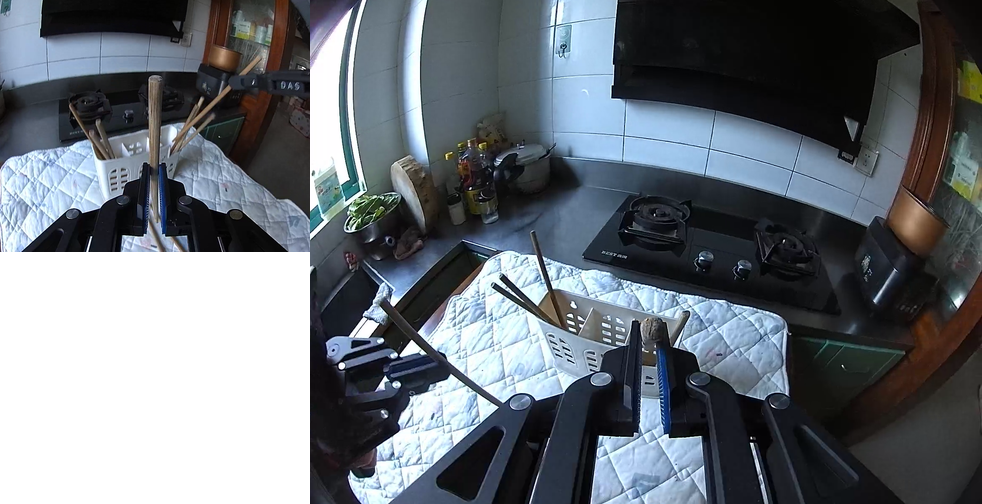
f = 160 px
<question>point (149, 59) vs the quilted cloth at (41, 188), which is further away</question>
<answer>point (149, 59)</answer>
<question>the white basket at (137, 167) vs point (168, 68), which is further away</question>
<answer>point (168, 68)</answer>
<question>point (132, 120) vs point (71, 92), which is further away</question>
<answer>point (71, 92)</answer>
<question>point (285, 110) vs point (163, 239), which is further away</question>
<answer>point (285, 110)</answer>
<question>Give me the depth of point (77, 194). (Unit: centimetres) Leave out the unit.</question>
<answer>34.4</answer>
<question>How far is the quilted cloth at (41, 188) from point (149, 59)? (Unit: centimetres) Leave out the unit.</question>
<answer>99.3</answer>
